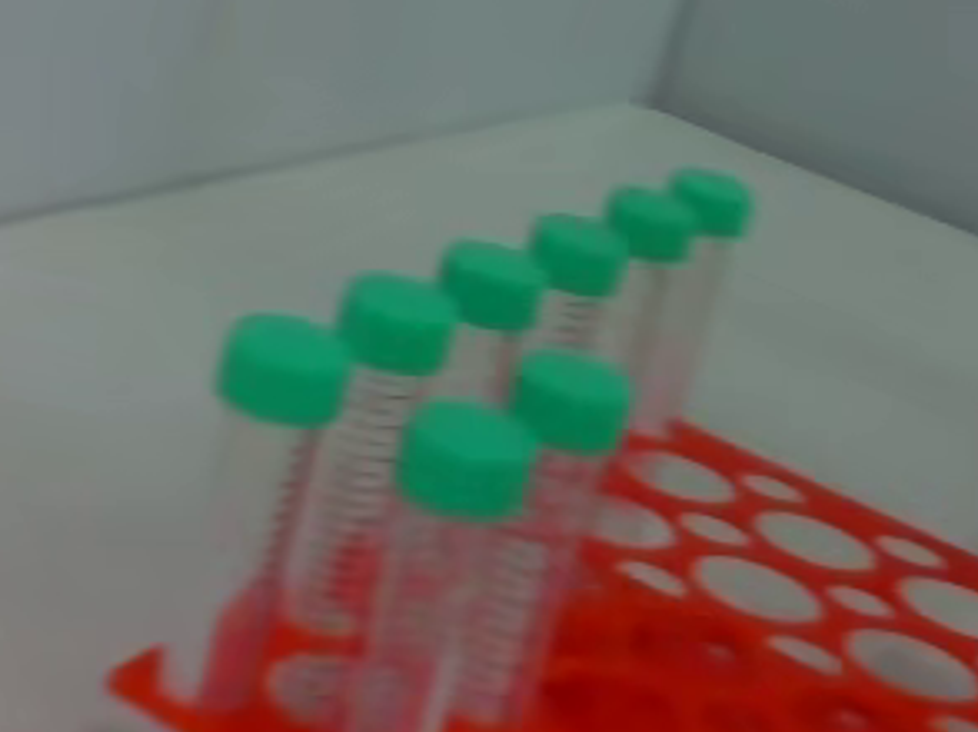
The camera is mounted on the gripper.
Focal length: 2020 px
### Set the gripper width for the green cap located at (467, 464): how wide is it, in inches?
0.8 in

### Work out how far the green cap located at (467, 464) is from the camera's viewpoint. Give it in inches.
11.9 in

